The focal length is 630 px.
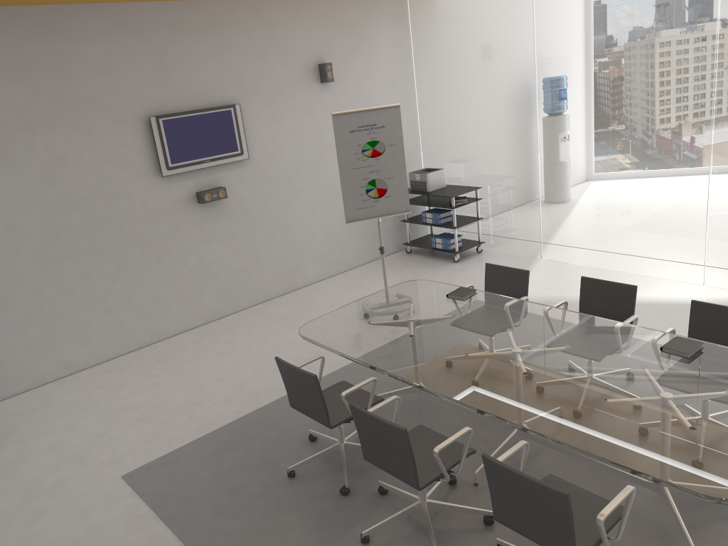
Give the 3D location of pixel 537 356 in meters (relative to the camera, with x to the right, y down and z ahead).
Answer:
(1.02, 0.49, 3.71)

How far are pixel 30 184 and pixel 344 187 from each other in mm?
2794

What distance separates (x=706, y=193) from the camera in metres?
6.01

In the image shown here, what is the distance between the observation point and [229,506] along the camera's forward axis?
152 inches

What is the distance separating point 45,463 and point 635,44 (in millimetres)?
6303

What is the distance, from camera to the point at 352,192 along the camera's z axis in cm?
608

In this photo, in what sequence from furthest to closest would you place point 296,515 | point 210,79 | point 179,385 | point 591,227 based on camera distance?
point 591,227, point 210,79, point 179,385, point 296,515

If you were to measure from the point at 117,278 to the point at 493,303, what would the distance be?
3738 millimetres

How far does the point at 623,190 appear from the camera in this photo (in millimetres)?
6622

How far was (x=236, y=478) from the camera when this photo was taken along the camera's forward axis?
4132mm

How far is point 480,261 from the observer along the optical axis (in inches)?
310

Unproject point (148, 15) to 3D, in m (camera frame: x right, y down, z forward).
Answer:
(-2.05, -2.45, 5.99)

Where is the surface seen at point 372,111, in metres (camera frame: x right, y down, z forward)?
(0.08, -1.52, 5.92)

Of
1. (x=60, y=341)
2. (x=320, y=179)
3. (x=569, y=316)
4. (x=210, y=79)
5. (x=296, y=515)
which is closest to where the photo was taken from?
(x=296, y=515)

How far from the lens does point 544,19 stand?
265 inches

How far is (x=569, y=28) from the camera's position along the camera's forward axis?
6.55 meters

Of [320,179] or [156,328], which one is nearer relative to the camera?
[156,328]

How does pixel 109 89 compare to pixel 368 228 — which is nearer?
pixel 109 89

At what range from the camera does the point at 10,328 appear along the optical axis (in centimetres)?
564

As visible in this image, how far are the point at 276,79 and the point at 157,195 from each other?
1896mm

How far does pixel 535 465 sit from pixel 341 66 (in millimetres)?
5354

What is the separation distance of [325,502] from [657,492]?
186cm

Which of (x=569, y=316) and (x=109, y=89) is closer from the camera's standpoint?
(x=569, y=316)
